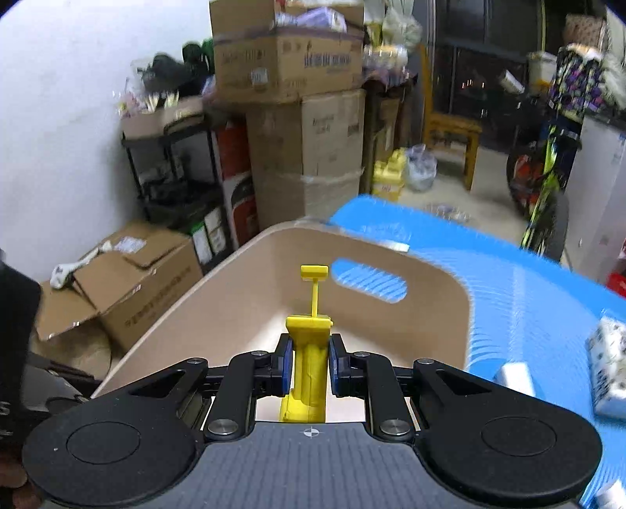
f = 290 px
Operator: How much distance separates the camera from pixel (x=204, y=222), in cm?
Robot: Maybe 99.9 centimeters.
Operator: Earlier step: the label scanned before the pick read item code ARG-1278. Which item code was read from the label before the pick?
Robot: ARG-1278
Operator: Order the bin at (x=219, y=282) and pixel (x=262, y=55) by distance to the camera: which is closest?
Robot: The closer one is the bin at (x=219, y=282).
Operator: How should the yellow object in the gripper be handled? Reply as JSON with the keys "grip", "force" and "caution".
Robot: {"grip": "hold it by the wider body between both fingers", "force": "gentle but firm", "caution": "avoid pushing or bending the thin T-shaped top"}
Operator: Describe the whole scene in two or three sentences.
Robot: A black gripper holds a yellow plastic object with a T-shaped top over a beige plastic bin, which sits beside a bright blue surface. Behind it is a cluttered room with stacked cardboard boxes, a black shelf, a wooden chair and a bicycle. An open cardboard box is on the left, and a few small white items lie on the blue surface at the right.
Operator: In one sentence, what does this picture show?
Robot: A black two-fingered gripper is holding a yellow plastic object over a beige bin in a cluttered room.
Operator: Which one is less deep in the scene, pixel (x=307, y=484) or pixel (x=200, y=369)?
Robot: Pixel (x=307, y=484), I think.
